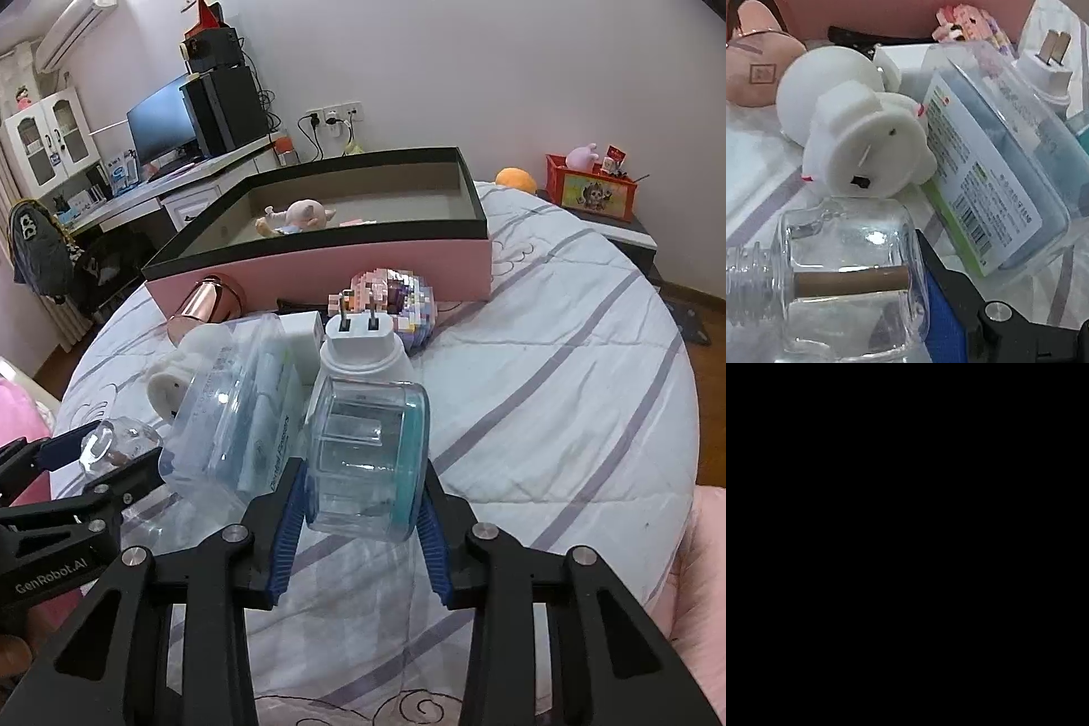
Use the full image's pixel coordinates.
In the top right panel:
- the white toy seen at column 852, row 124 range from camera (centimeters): 12
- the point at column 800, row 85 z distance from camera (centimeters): 14
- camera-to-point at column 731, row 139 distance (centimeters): 15
